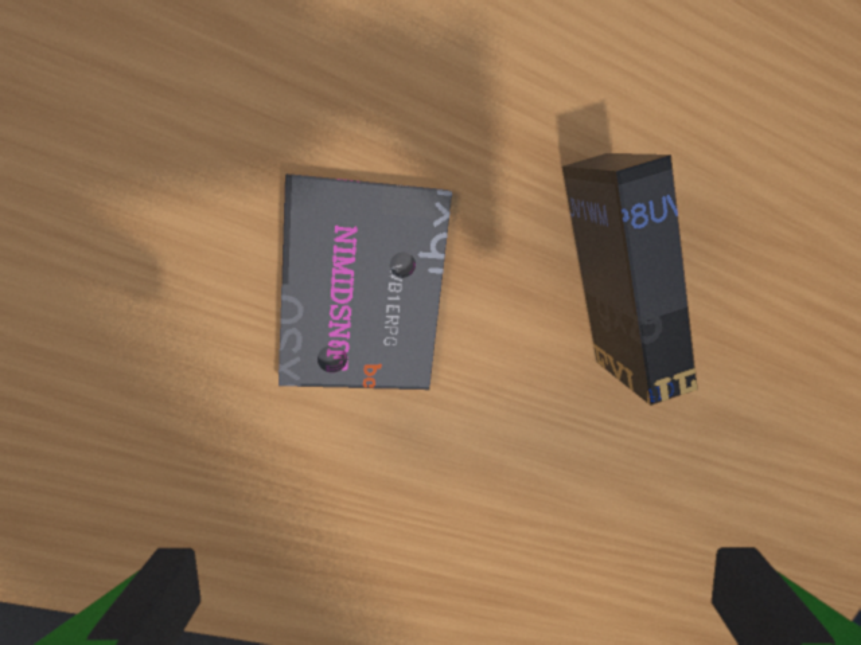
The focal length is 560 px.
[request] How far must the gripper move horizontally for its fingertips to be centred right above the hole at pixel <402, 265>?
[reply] 0.04 meters
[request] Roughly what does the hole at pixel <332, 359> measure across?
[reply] 0.01 meters
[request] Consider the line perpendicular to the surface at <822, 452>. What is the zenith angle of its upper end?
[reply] 0°
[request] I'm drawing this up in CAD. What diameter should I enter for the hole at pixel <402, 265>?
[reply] 0.01 meters
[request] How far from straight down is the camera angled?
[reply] 20°
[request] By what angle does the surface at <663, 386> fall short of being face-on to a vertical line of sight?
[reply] 0°
